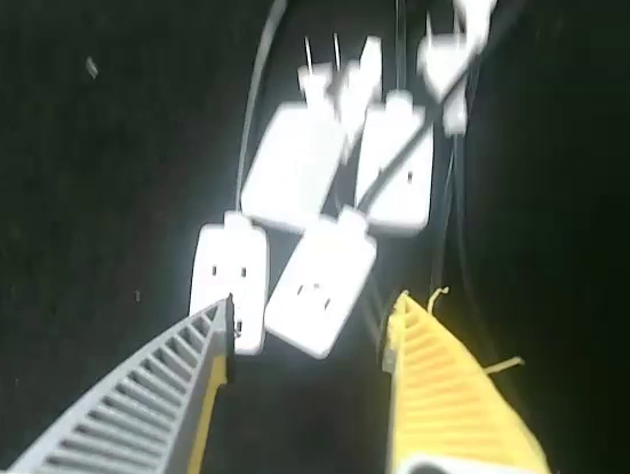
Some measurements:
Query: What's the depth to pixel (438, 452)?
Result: 8.4 centimeters, roughly.
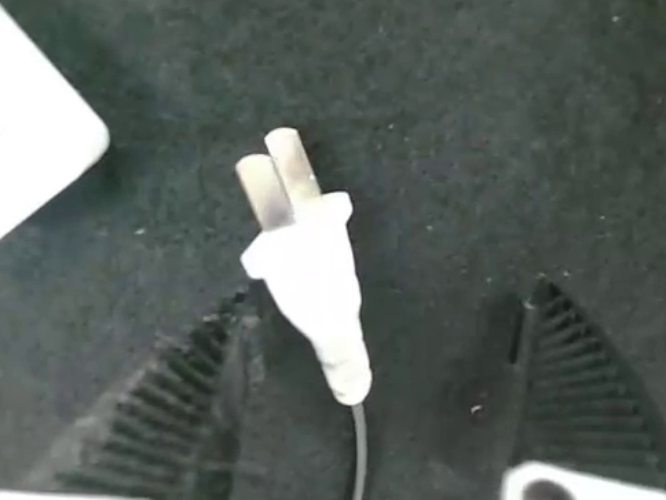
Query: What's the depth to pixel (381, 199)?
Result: 12.2 centimeters, roughly.
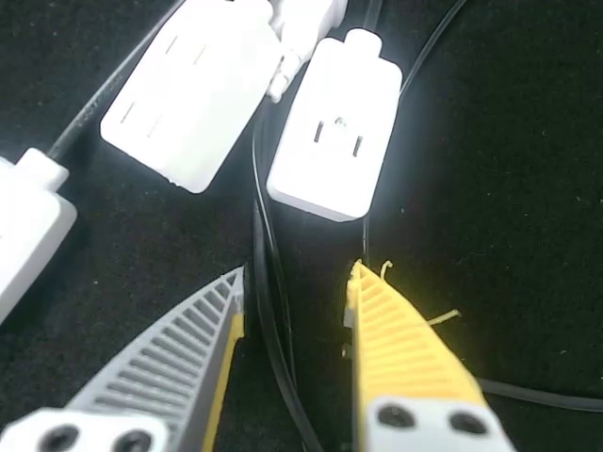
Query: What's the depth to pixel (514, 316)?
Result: 15.4 centimeters, roughly.
